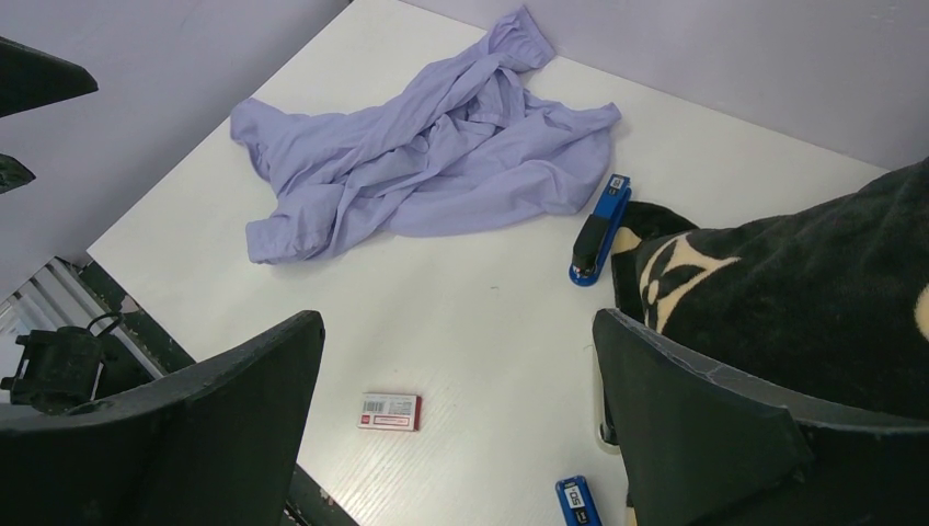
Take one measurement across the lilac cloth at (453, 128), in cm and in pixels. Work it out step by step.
Actual span ≈ 48.3 cm
Edges: (253, 166), (564, 107)
Apparent span = √((564 − 253)² + (166 − 107)²) = 317 px
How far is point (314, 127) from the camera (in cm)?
67.5
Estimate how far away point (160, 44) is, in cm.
74.4
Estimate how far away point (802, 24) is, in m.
0.515
